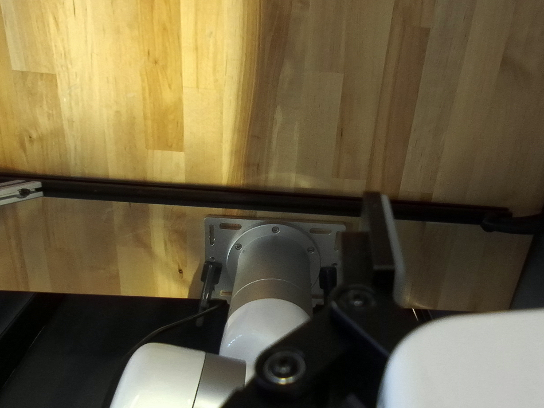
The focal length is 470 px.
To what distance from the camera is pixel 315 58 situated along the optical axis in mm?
540

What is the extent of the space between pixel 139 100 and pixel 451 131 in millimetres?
378

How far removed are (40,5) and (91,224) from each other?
10.17 inches

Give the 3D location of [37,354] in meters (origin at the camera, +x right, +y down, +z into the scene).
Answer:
(-0.447, 0.289, 0.945)

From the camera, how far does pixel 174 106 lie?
1.865ft

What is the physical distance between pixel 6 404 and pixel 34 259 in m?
0.356

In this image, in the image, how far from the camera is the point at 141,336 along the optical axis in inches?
38.18

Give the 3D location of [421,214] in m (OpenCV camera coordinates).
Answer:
(0.197, 0.014, 0.599)

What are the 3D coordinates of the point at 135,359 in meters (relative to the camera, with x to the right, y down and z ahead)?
(-0.105, 0.121, 0.373)

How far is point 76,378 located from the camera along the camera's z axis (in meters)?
0.886

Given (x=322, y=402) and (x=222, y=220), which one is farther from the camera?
(x=222, y=220)

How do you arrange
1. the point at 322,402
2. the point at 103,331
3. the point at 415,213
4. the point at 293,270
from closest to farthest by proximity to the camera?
the point at 322,402
the point at 293,270
the point at 415,213
the point at 103,331

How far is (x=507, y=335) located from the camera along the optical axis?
0.228ft

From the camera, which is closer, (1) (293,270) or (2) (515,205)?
(1) (293,270)

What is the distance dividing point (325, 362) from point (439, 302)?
25.06 inches

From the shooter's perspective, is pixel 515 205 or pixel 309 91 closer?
pixel 309 91

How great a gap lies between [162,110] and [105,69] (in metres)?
0.073

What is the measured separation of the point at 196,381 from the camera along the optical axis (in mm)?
362

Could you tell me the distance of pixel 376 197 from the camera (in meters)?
0.133

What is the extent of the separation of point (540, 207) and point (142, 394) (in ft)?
1.784

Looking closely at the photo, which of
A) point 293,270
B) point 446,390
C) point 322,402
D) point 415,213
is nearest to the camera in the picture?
point 446,390

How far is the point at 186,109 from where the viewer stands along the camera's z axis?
0.569 meters

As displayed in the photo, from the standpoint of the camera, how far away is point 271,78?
550mm
